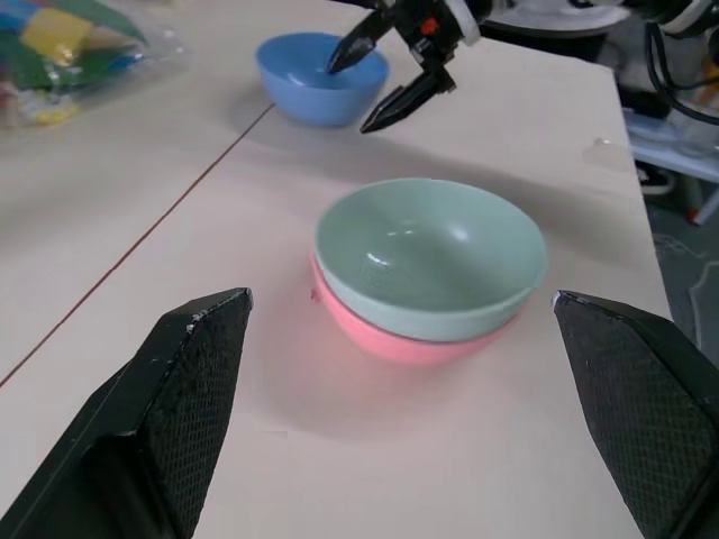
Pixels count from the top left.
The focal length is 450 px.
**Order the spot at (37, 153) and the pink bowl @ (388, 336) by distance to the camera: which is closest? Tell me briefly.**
the pink bowl @ (388, 336)

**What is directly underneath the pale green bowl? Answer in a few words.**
A pink bowl

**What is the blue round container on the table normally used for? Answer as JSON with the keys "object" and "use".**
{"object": "bowl", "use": "holding food"}

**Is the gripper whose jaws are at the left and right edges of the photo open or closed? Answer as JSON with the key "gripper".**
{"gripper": "open"}

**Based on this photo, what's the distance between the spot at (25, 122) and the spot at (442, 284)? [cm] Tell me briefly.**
Roughly 36.5 centimetres.

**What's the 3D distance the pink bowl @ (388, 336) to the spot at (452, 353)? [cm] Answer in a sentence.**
The distance is about 3.4 centimetres.

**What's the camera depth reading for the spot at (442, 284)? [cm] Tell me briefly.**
29.0 centimetres from the camera.

